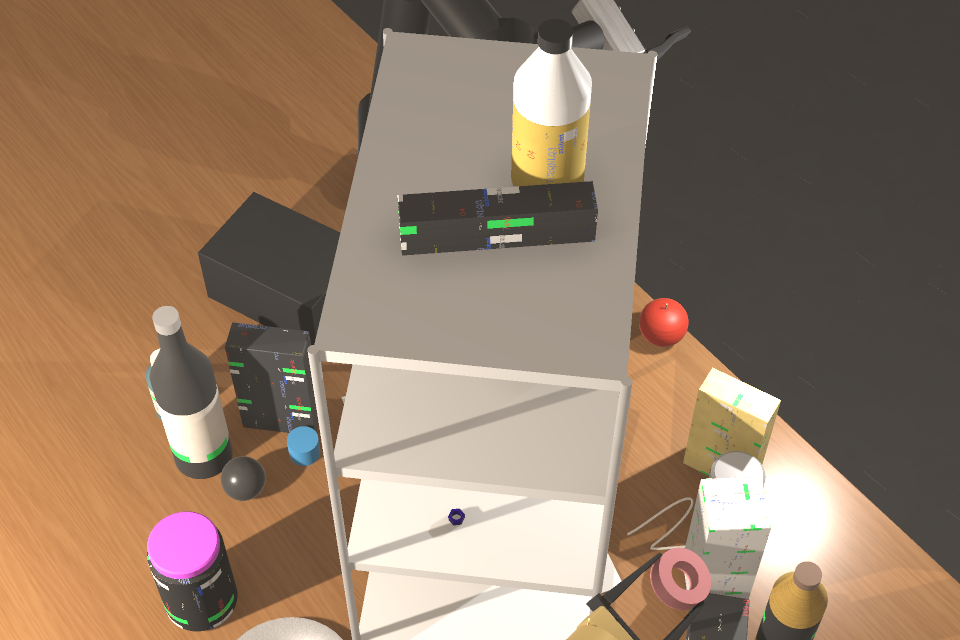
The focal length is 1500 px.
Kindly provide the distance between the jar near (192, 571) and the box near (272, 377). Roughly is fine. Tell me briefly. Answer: Around 0.3 meters, point to point.
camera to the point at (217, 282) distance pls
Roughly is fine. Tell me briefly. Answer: 2.1 meters, roughly.
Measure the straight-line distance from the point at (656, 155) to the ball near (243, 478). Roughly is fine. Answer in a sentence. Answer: It comes to 1.8 meters.
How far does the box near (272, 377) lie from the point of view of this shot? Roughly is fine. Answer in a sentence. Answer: I'd say 1.9 meters.
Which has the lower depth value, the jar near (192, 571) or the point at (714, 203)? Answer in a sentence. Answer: The jar near (192, 571) is nearer.
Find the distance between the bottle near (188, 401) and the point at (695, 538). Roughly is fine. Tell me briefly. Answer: Close to 0.6 meters.
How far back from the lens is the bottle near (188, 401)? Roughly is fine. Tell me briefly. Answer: Around 1.8 meters.
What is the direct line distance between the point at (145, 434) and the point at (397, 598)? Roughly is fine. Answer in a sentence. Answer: I get 0.4 meters.
